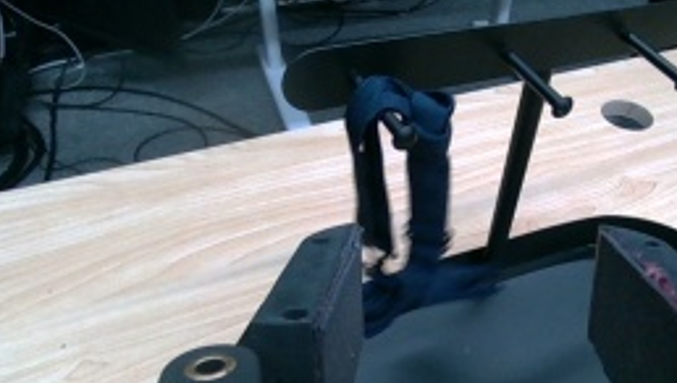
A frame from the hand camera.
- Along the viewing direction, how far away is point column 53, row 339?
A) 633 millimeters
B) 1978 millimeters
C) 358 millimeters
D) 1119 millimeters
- C
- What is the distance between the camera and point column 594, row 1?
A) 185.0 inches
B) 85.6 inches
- B
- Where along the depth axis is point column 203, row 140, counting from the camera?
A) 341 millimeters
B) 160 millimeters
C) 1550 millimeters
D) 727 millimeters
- C
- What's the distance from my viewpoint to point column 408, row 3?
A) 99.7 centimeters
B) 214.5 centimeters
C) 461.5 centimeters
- B
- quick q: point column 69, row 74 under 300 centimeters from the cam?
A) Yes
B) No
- A
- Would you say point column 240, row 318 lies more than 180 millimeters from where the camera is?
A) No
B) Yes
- B
